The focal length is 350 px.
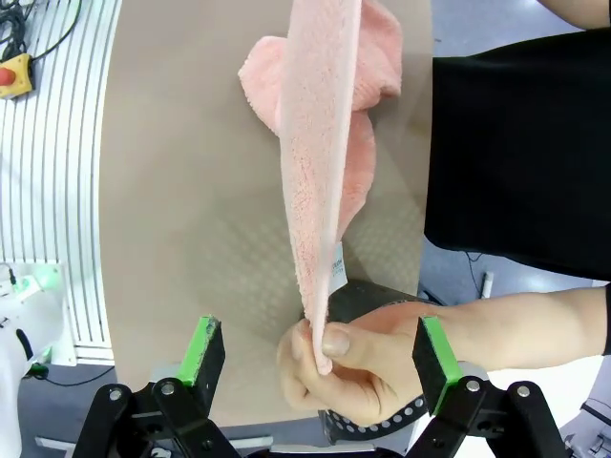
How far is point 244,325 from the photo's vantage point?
591 mm

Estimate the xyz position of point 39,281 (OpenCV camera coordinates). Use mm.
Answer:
(-565, 98, 573)

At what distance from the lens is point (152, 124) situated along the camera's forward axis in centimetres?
49.1

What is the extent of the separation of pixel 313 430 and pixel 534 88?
1957mm

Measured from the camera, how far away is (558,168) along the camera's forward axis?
38.1cm

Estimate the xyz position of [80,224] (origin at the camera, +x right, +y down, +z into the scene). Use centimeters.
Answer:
(-46.2, -2.2, 60.2)

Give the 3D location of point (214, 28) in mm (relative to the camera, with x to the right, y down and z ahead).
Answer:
(-154, -345, 490)

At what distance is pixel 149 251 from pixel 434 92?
606 millimetres

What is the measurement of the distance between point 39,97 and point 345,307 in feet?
2.42

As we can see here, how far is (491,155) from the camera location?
0.49m

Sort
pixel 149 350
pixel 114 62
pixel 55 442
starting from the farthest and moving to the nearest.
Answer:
1. pixel 55 442
2. pixel 149 350
3. pixel 114 62

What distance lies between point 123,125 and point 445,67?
1.959 feet

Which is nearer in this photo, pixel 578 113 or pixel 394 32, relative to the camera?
pixel 578 113

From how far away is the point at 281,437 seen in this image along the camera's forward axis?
1.73 metres

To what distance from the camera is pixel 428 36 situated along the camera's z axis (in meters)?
0.60

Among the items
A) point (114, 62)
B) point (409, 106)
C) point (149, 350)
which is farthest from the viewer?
point (409, 106)

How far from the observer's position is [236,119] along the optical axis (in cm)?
52.9

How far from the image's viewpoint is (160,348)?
55.4 cm

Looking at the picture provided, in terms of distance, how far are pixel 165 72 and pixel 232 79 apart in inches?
4.39

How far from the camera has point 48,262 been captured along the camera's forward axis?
58.4 centimetres

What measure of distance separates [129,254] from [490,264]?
202.4 centimetres

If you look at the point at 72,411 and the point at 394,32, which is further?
the point at 72,411
